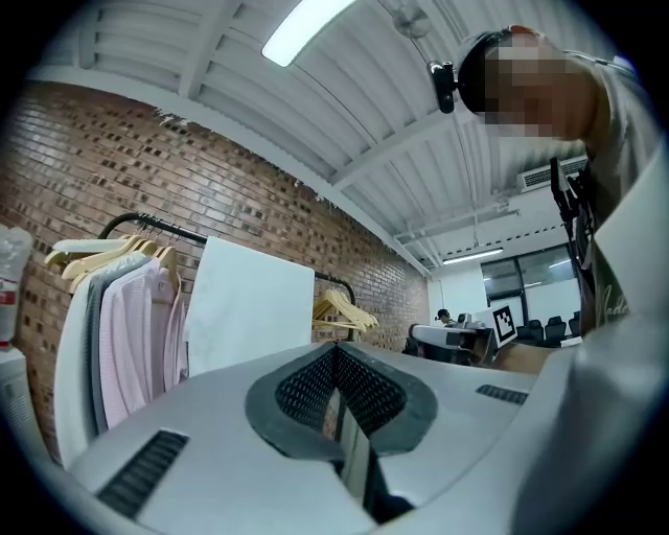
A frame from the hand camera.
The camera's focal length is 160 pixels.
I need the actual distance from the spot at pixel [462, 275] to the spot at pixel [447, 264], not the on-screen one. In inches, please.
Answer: 17.6 inches or so.
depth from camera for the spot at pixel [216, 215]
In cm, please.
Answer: About 77.1 centimetres.
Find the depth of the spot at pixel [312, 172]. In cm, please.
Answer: Somewhere near 143.9 centimetres.
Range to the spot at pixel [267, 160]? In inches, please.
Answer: That's 42.4 inches.
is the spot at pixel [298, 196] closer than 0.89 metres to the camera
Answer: No
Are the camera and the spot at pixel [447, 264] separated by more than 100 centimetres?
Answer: Yes
